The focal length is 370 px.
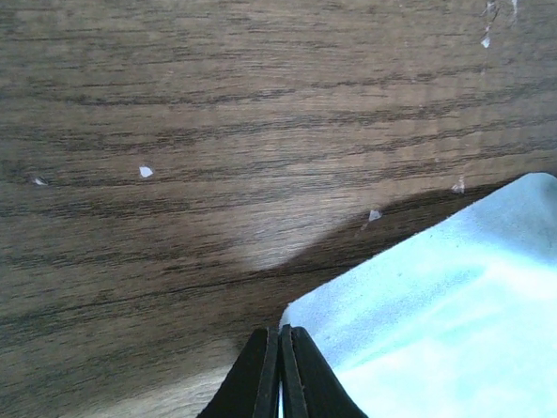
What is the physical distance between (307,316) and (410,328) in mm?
38

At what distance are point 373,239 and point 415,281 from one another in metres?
0.02

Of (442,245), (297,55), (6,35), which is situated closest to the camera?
(6,35)

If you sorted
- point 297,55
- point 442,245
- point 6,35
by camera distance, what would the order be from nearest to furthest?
point 6,35 < point 297,55 < point 442,245

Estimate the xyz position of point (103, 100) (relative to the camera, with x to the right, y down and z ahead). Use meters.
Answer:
(-0.042, -0.026, 0.089)

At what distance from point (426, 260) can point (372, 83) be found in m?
0.06

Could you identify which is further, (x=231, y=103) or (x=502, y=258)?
(x=502, y=258)

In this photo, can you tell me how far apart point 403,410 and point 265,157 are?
103 mm

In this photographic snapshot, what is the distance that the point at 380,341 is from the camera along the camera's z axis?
0.12 m

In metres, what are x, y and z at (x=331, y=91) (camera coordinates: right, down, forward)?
(0.015, -0.034, 0.106)

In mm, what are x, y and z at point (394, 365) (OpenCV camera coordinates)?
(40, 54, 125)

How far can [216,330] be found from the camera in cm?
10.6

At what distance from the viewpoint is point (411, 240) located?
120 millimetres

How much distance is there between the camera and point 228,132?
0.10 meters

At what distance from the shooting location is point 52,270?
0.09 m

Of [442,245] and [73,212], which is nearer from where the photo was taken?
[73,212]

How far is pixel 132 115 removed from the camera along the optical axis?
91mm

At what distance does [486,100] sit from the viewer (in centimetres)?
12.3

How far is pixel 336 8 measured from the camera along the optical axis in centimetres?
10.3

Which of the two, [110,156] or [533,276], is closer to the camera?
[110,156]

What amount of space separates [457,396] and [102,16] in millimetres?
168

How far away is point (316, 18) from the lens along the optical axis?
0.10 m

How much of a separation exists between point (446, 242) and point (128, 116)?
105 millimetres
